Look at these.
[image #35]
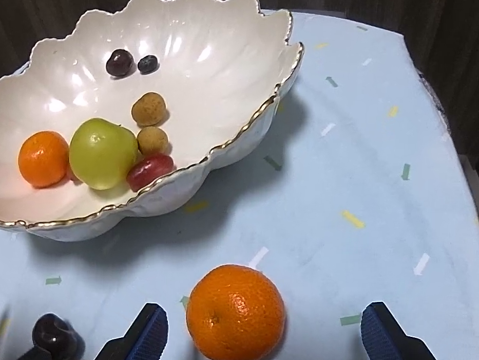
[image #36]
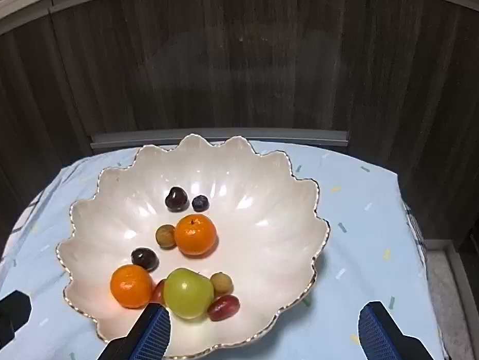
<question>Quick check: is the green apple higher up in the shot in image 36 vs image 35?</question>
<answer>no</answer>
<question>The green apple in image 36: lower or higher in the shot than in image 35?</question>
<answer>lower</answer>
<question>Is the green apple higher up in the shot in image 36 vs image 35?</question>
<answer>no</answer>
